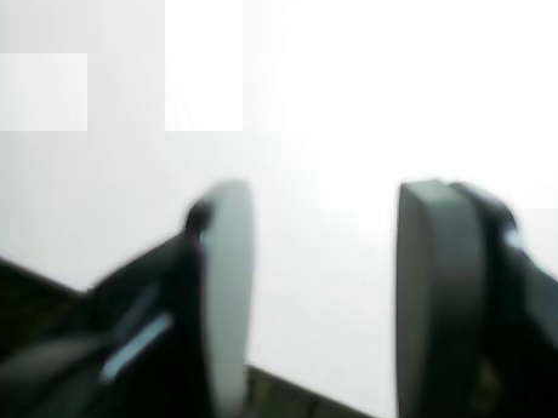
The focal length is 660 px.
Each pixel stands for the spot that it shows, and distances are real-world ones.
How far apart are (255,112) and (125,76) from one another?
49 mm

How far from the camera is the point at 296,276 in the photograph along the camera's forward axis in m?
0.228

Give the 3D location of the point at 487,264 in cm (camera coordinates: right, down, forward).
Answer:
(3.0, 0.8, 9.2)

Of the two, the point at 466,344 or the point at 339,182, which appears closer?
the point at 466,344

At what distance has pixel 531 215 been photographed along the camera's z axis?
0.240 meters

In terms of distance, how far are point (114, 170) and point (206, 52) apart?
5.8cm

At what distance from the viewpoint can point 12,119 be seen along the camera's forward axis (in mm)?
245

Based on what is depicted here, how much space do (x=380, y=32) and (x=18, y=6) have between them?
137 millimetres

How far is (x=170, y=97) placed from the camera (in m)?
0.251

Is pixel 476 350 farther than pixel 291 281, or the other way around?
pixel 291 281

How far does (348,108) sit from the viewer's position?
9.94 inches

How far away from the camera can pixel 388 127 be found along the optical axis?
0.250 metres

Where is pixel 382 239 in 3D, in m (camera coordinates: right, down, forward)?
(0.038, 0.011, 0.234)

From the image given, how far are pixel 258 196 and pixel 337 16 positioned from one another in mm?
83

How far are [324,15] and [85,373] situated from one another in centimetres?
21.9

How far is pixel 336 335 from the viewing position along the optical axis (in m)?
0.221

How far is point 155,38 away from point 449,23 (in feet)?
0.380

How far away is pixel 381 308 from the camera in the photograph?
0.225 metres

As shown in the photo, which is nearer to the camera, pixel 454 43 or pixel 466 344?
pixel 466 344

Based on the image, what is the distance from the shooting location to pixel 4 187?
23.5 centimetres

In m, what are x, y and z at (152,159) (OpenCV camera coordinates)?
(-0.044, -0.017, 0.241)
